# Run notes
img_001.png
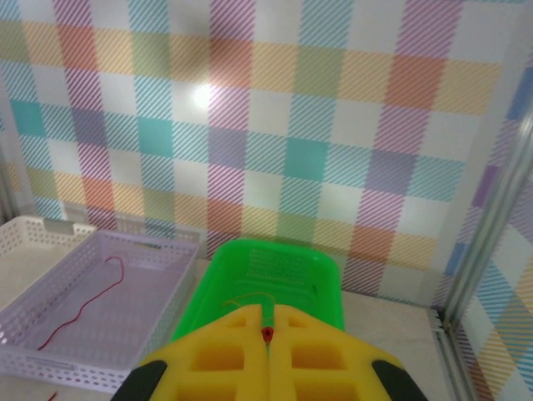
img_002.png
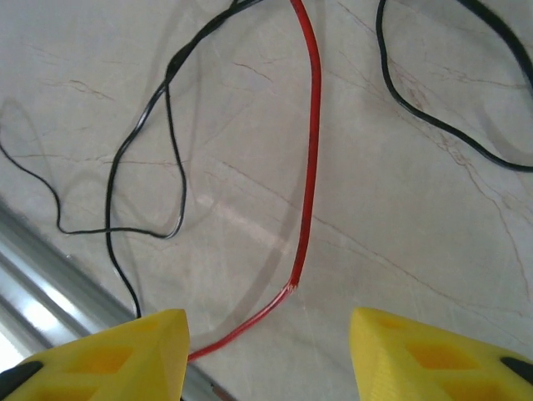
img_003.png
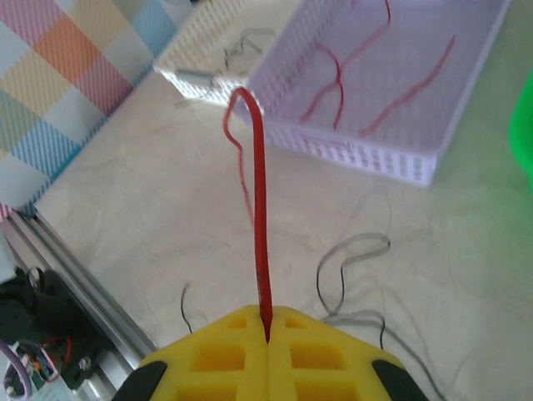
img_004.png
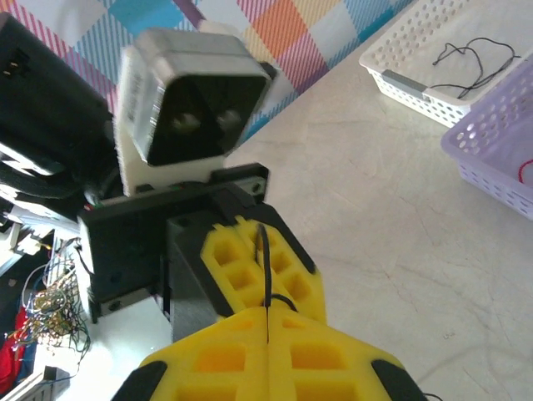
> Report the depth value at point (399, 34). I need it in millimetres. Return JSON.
{"result_mm": 514}
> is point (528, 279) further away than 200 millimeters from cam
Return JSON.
{"result": true}
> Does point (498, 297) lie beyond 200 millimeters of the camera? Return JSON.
{"result": true}
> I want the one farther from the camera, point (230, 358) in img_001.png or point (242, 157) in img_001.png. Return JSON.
{"result": "point (242, 157) in img_001.png"}
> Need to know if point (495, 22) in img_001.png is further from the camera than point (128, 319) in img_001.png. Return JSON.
{"result": false}
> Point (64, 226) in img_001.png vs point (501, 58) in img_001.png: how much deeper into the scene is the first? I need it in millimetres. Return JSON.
{"result_mm": 239}
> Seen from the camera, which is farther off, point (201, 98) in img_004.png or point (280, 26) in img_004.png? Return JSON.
{"result": "point (280, 26) in img_004.png"}
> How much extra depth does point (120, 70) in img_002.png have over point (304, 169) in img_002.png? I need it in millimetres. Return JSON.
{"result_mm": 32}
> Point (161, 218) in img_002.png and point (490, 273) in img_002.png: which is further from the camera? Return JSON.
{"result": "point (161, 218) in img_002.png"}
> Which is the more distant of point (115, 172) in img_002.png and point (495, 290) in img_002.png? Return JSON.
{"result": "point (115, 172) in img_002.png"}
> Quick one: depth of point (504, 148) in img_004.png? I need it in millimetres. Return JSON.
{"result_mm": 403}
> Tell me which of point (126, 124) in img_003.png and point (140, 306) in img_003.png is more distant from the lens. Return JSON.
{"result": "point (126, 124) in img_003.png"}
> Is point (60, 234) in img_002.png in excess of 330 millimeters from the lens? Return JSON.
{"result": false}
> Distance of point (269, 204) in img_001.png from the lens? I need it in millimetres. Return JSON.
{"result_mm": 762}
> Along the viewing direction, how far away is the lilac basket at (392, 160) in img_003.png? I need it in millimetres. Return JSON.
{"result_mm": 343}
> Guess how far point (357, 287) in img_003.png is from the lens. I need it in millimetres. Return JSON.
{"result_mm": 344}
